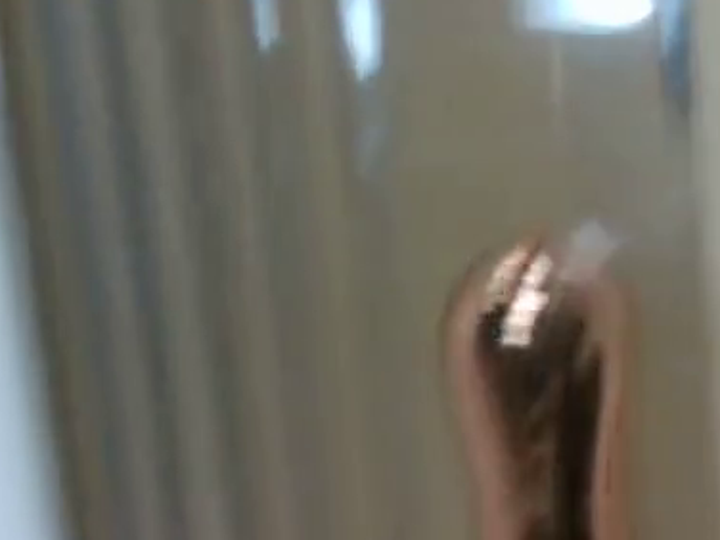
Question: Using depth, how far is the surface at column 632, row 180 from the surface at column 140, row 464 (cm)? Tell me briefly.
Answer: About 23.1 cm, straight-line.

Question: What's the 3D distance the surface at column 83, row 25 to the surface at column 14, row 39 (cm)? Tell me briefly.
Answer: ~3.0 cm

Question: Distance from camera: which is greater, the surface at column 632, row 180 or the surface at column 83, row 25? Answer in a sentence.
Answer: I'd go with the surface at column 83, row 25.

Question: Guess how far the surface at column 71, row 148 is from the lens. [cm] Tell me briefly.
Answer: Looks like 44.7 cm.

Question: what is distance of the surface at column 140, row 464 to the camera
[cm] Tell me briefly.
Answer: Somewhere near 47.1 cm.

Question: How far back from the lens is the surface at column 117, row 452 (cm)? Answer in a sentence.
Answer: The camera is 46.4 cm from the surface at column 117, row 452.

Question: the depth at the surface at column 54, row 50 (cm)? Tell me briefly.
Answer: Looks like 44.1 cm.

